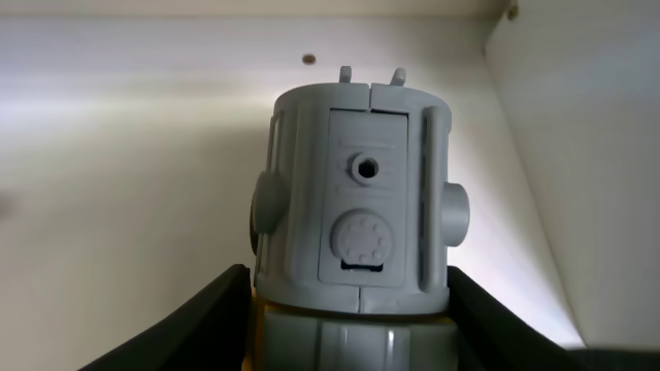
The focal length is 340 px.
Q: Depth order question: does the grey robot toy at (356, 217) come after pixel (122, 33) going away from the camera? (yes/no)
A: no
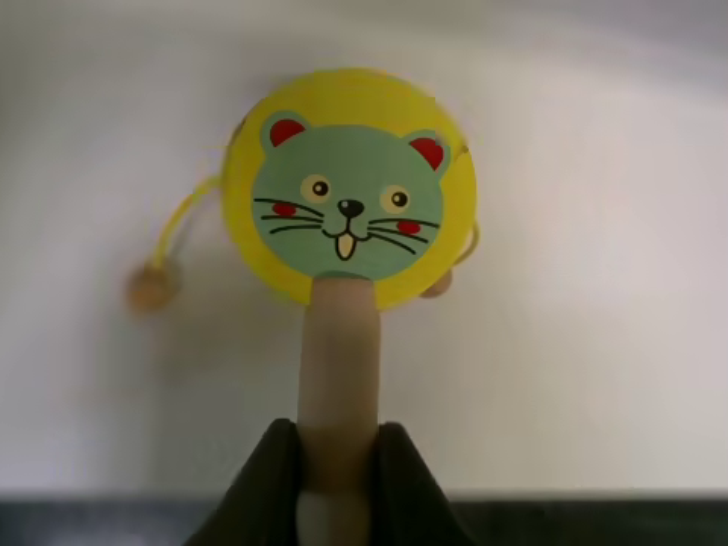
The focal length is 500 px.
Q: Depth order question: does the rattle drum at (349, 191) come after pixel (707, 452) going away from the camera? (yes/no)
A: no
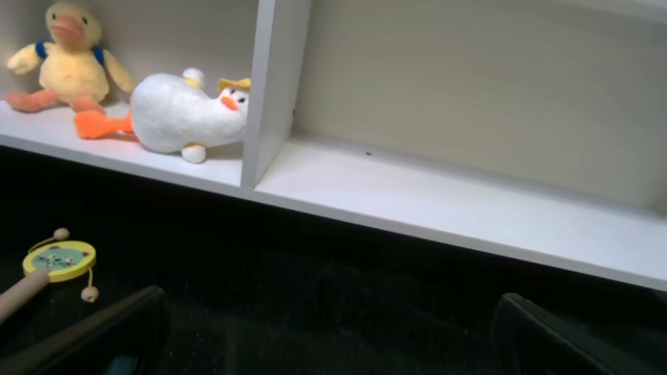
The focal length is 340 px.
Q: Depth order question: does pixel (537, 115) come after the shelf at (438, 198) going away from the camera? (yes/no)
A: yes
